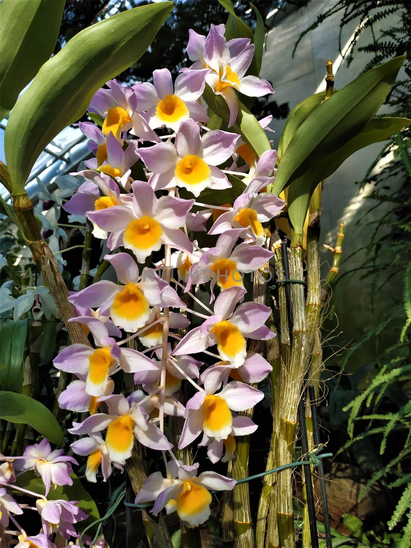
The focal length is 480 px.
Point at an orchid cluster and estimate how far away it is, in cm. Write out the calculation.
Pixel: (146, 267)
Edge pixels: (157, 512), (191, 33)
Apparent size = √((191 - 157)² + (512 - 33)²) = 480 px
Real size ≈ 20.7 cm
Distance from the camera = focal length × real size / apparent size = 480 × 20.7 / 480 = 20.7 cm
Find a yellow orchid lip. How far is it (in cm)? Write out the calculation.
Pixel: (120, 438)
Edge pixels: (116, 462), (123, 416)
Apparent size = √((123 - 116)² + (462 - 416)²) = 47 px
Real size ≈ 1.9 cm
Distance from the camera = focal length × real size / apparent size = 480 × 1.9 / 47 = 19.4 cm
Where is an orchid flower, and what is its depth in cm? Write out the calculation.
Pixel: (127, 294)
Edge pixels: (71, 295), (178, 296)
Apparent size = √((178 - 71)² + (296 - 295)²) = 107 px
Real size ≈ 4.3 cm
Distance from the camera = focal length × real size / apparent size = 480 × 4.3 / 107 = 19.3 cm
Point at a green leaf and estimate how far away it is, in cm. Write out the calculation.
Pixel: (336, 122)
Edge pixels: (271, 189), (404, 55)
Apparent size = √((404 - 271)² + (189 - 55)²) = 189 px
Real size ≈ 8.9 cm
Distance from the camera = focal length × real size / apparent size = 480 × 8.9 / 189 = 22.6 cm
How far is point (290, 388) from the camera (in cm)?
23.4
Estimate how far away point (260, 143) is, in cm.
23.5
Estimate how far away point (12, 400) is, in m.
0.254
